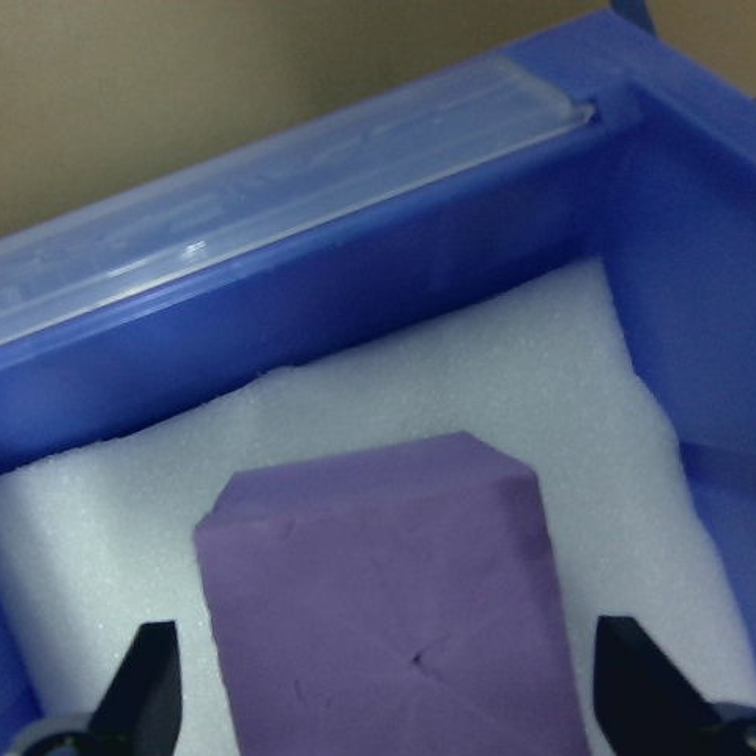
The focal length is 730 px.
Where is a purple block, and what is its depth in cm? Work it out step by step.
Position in the image: (385, 607)
Endpoints: (217, 650), (558, 587)
Size in the image = √((558 - 217)² + (650 - 587)²) = 347 px
Real size ≈ 5.7 cm
Distance = focal length · real size / size in the image = 730 · 5.7 / 347 = 12.0 cm
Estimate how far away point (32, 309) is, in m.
0.145
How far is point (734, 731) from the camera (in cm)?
10.5
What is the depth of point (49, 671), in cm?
17.9
